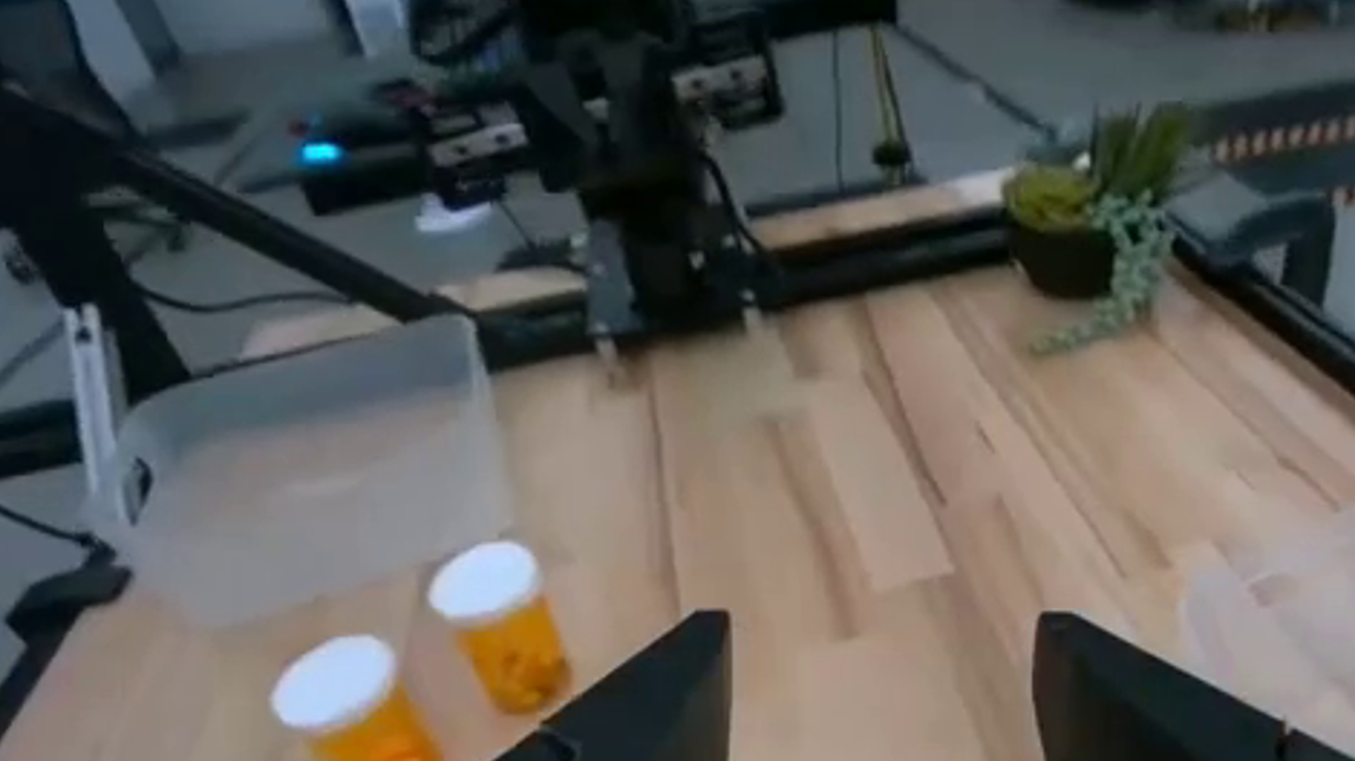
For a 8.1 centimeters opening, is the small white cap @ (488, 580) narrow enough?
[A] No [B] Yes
[B] Yes
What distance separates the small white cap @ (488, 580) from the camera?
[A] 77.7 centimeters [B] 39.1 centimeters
[B] 39.1 centimeters
